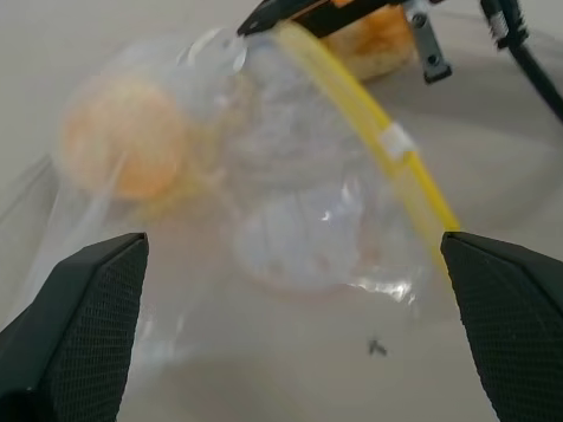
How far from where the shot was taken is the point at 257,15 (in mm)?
226

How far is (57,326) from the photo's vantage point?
0.203 feet

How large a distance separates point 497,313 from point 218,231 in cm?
14.9

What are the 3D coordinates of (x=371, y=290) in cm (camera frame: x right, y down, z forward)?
(3.7, 3.3, 19.7)

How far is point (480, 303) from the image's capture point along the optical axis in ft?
0.289

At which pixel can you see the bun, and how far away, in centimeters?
[377,28], 25.7 centimeters

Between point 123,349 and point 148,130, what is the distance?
0.518 ft

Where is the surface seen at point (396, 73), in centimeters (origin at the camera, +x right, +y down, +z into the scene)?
(6.4, -7.7, 26.4)

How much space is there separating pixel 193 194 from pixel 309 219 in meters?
0.056

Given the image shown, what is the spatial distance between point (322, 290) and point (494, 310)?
11.9 cm

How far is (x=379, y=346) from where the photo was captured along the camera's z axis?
18.1 centimetres

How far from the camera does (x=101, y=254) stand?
8.1cm

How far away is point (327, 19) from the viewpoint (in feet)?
0.729

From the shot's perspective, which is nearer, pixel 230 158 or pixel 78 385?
pixel 78 385

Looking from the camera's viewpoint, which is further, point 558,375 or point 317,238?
point 317,238

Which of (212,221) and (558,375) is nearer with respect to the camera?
(558,375)

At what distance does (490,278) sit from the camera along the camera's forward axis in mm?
85

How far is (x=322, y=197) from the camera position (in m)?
0.219
